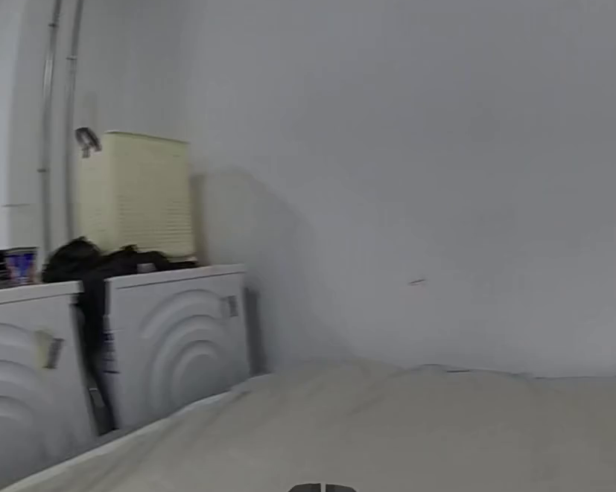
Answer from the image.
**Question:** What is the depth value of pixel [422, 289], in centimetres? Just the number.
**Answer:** 125.9

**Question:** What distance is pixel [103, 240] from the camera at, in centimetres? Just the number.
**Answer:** 136.2

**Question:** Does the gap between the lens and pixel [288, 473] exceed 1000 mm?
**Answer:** no

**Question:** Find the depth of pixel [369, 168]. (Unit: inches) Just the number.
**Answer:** 53.4

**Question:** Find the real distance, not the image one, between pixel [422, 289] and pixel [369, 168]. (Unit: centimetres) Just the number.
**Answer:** 42.6

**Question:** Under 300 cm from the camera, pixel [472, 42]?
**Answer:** yes

